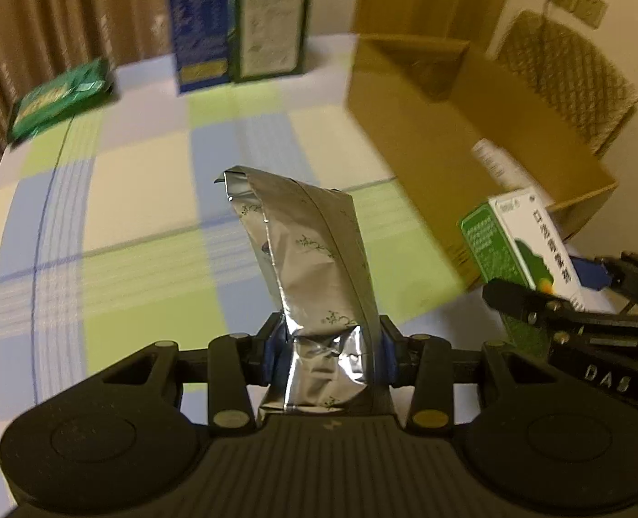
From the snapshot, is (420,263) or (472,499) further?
(420,263)

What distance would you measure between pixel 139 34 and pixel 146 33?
3.5 centimetres

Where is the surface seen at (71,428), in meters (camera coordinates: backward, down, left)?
(-0.049, 0.035, 0.050)

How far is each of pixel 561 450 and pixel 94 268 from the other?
1.293ft

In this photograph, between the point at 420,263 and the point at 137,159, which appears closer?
the point at 420,263

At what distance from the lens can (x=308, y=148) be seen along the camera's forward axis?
439 mm

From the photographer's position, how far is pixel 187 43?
0.41 meters

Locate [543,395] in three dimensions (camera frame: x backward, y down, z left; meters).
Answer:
(-0.060, 0.032, -0.050)

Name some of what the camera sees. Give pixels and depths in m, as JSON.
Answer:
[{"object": "woven-backed chair", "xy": [567, 75], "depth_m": 0.592}, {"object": "table", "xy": [129, 221], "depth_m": 0.348}]

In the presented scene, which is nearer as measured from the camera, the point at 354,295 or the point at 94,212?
the point at 354,295

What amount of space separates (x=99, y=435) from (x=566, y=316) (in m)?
0.17

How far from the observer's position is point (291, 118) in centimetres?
47.0

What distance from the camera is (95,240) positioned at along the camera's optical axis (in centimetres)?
32.9

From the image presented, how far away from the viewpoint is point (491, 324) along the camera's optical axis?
0.33m

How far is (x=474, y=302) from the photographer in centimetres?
33.8

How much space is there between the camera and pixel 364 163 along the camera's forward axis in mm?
435

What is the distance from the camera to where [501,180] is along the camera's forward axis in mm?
252

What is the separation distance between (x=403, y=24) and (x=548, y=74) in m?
0.41
